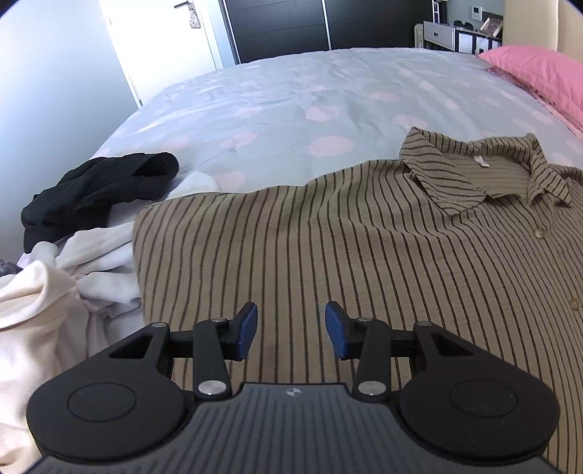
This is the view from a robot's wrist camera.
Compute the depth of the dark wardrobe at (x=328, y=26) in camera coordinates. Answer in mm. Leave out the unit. 1500
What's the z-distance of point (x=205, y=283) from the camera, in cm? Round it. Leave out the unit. 24
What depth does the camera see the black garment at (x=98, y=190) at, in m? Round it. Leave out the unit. 0.32
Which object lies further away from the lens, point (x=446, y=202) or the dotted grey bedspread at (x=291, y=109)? dotted grey bedspread at (x=291, y=109)
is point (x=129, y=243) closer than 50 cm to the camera yes
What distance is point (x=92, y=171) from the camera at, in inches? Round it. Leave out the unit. 13
